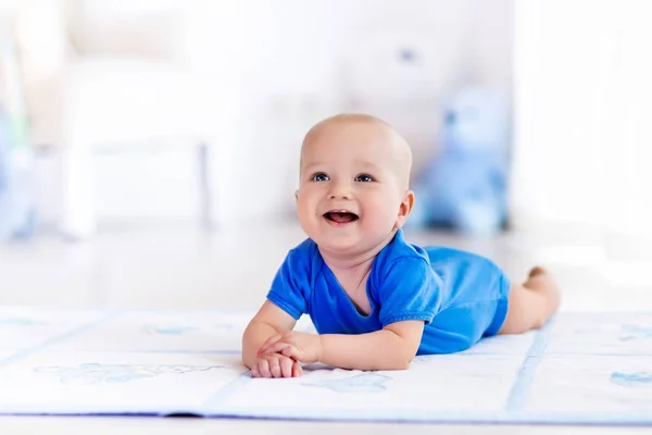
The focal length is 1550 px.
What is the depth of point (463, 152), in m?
4.024
